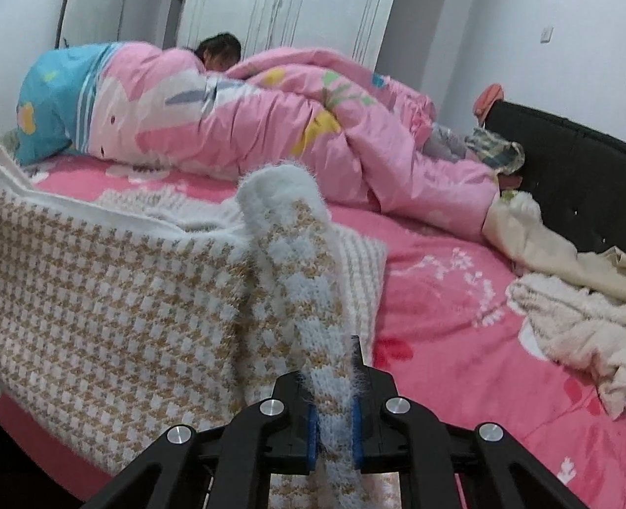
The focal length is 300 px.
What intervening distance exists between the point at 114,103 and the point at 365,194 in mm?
610

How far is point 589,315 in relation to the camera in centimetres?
30.4

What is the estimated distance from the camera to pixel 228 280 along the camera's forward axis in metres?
0.157

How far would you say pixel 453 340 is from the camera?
32.9 cm

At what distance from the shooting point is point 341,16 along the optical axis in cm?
170.0

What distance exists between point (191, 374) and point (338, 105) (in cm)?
56.4

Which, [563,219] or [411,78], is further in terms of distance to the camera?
[411,78]

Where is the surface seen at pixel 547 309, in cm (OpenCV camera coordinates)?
(35.1, 7.7, 35.1)

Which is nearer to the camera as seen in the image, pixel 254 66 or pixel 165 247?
pixel 165 247

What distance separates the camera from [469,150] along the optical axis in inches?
32.04

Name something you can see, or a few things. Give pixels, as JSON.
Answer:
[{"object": "fuzzy tan-and-white houndstooth knit garment", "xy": [89, 294]}]

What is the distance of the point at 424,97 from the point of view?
0.766 meters

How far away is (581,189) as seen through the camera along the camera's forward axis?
58.3cm

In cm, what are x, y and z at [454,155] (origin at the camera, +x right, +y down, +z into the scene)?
(40.2, -29.4, 78.0)

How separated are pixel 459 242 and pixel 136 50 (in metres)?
0.873

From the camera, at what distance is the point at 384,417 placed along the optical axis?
0.072 metres

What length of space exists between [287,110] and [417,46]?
2497 millimetres

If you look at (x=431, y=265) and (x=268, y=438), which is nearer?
(x=268, y=438)
